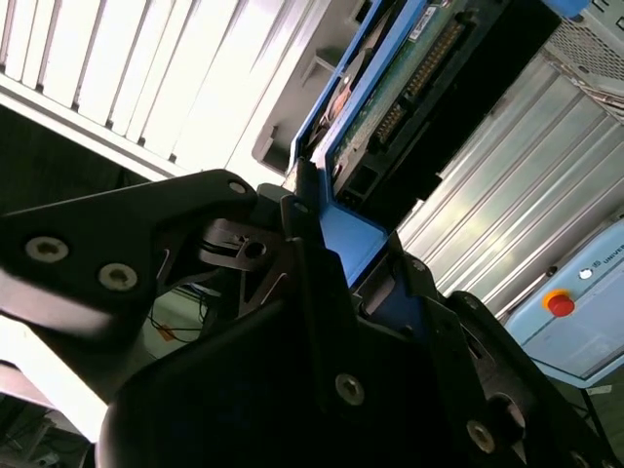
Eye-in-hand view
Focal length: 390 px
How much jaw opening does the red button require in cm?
3.3 cm.
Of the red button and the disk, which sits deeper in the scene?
The red button.
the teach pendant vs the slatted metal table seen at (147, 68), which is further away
The teach pendant.
